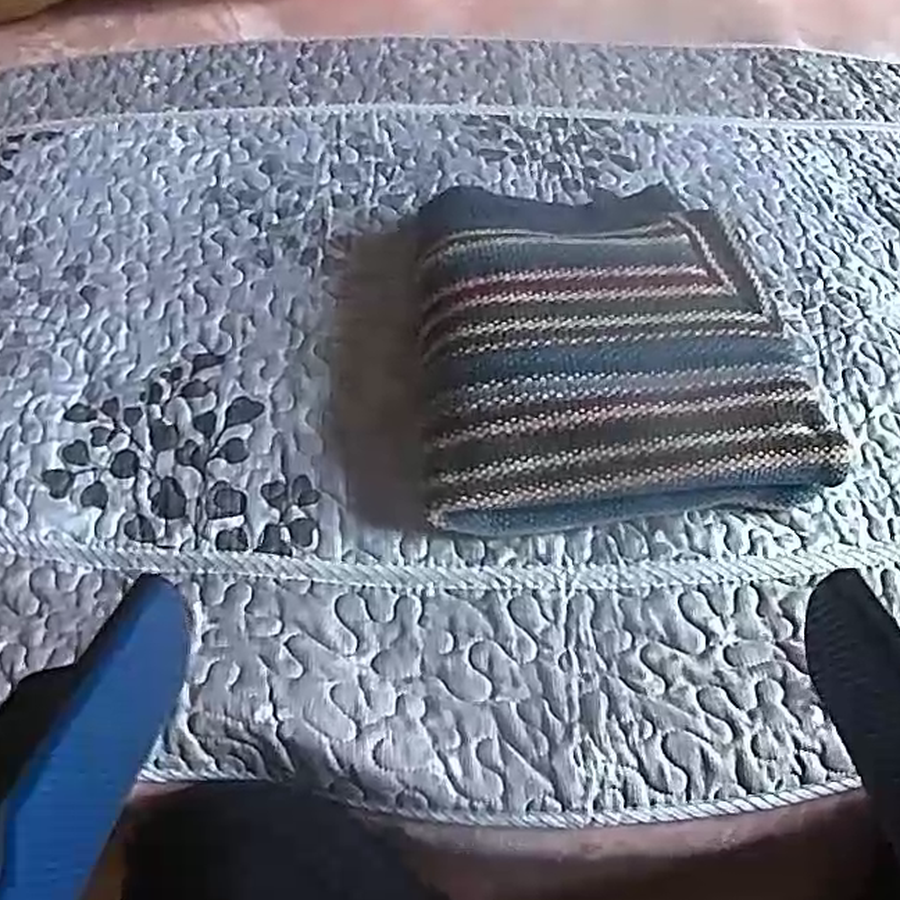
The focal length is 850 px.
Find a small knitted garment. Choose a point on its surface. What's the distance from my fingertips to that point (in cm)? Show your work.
Where the fingertips would meet: pixel (495, 564), depth ≈ 13.1 cm
Small knitted garment: pixel (607, 354), depth ≈ 52.0 cm
Forward = object depth − fingertip depth = 52.0 − 13.1 = 38.9 cm
Right of the fingertips ≈ 6.8 cm
Down from the fingertips ≈ -2.7 cm
Straight-line distance = √(forward² + right² + down²) = √(38.9² + 6.8² + (-2.7)²) = 39.6 cm
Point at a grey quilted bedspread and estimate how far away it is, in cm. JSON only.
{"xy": [75, 329], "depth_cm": 59.6}
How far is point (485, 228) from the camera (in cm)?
60.1
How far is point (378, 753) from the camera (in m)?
0.403
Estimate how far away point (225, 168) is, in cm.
73.3
